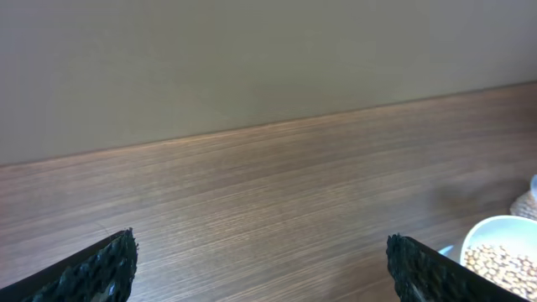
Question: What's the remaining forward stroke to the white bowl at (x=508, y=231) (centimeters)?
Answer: 16.3 cm

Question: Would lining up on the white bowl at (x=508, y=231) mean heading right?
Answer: Yes

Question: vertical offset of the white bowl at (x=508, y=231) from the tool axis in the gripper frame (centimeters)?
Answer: 14.2 cm down

